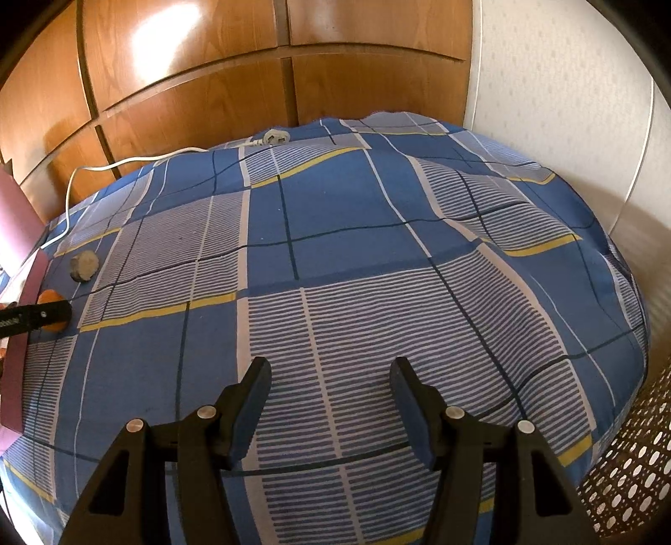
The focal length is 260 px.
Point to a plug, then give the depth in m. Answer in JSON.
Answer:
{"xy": [275, 136], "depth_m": 0.302}

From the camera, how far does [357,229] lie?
7.67 inches

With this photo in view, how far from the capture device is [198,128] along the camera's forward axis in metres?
0.353

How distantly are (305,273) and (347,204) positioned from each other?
89 mm

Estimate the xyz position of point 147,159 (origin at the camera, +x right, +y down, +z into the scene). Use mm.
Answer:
(-317, -233, 321)

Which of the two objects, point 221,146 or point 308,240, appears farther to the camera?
point 221,146

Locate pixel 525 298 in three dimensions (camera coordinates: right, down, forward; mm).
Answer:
(111, 3, 115)

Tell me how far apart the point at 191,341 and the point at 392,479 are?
0.129 metres

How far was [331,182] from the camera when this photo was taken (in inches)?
9.14

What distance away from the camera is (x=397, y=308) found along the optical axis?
0.145 metres

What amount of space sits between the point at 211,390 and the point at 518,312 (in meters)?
0.170

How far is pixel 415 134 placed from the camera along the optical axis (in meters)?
0.345

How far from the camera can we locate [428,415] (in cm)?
7.0

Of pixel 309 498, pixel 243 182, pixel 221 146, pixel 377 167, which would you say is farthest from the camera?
pixel 221 146

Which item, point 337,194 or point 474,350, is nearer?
point 474,350

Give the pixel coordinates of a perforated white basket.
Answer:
(629, 461)

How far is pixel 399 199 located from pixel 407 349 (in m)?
0.147

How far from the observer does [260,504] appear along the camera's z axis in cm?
7.8

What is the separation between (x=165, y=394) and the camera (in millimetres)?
113
